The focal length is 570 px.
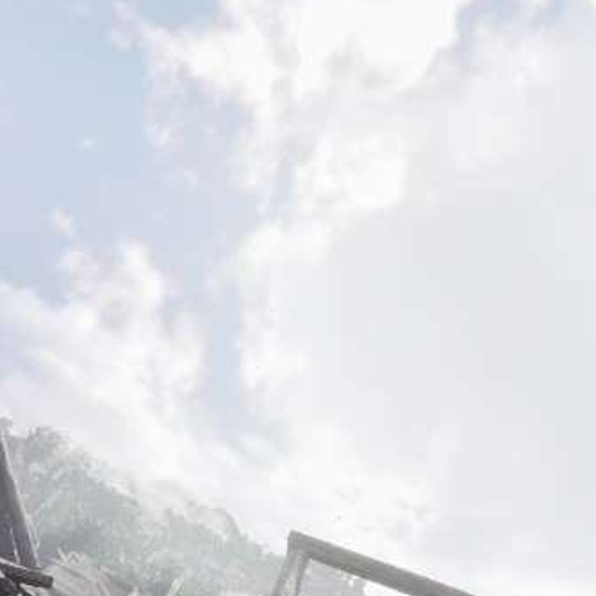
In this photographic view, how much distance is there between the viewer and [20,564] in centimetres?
1780

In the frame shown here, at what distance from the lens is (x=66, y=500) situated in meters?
82.9

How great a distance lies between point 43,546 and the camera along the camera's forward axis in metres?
47.2

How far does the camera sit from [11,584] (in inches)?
449

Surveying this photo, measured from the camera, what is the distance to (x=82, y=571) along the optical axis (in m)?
33.1

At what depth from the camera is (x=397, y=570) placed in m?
13.4

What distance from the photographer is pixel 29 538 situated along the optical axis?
59.3 ft
